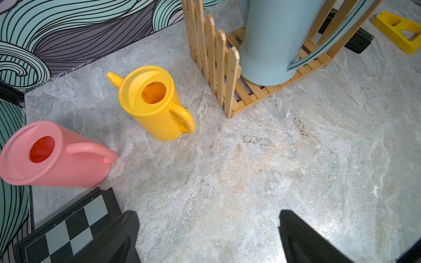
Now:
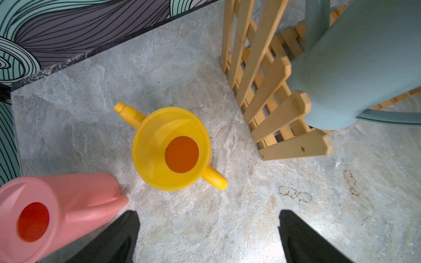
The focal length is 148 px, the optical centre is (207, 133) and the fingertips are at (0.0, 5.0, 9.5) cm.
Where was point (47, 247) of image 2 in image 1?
[50, 166]
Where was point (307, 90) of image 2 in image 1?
[249, 57]
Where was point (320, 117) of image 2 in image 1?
[262, 73]
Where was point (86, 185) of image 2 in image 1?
[83, 136]
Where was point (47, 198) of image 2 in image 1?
[54, 132]
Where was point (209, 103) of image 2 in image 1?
[184, 83]
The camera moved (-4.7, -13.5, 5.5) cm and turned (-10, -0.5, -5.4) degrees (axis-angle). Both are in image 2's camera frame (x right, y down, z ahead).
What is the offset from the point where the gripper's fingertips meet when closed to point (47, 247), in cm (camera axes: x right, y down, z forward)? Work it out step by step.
Same point in image 1: (50, 166)
Lens distortion: small
Without the rotation = (50, 166) rotated by (10, 0.5, 5.4) degrees = (54, 125)
Disparity in y = 125 - 247 = -122 px
Pixels from centre = 125 - 133 = -8 px
Depth = (focal length · move down - pixels from centre · move ahead) / disparity = (148 · (-13.5) - (-8) · 5.5) / (-122) = (-1998 - (-44)) / (-122) = -1954 / (-122) = 16.0 cm
Right of the camera ≈ -17.5 cm
Down from the camera ≈ 11.6 cm
From the fingertips = (right, down, depth) - fingertips = (-17.5, 11.6, 16.0) - (0.0, 5.0, 9.5) = (-17.5, 6.6, 6.5) cm
Between the fingers? no
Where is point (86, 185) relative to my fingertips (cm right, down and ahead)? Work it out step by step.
Same point in image 1: (83, 136)
Lens distortion: small
Without the rotation = (83, 136) rotated by (10, 0.5, 5.4) degrees = (84, 98)
Disparity in y = 98 - 185 = -87 px
Pixels from centre = 98 - 133 = -35 px
Depth = (focal length · move down - pixels from centre · move ahead) / disparity = (148 · (-13.5) - (-35) · 5.5) / (-87) = (-1998 - (-192.5)) / (-87) = -1805.5 / (-87) = 20.8 cm
Right of the camera ≈ -17.2 cm
Down from the camera ≈ 6.8 cm
From the fingertips = (right, down, depth) - fingertips = (-17.2, 6.8, 20.8) - (0.0, 5.0, 9.5) = (-17.2, 1.8, 11.3) cm
Between the fingers? no
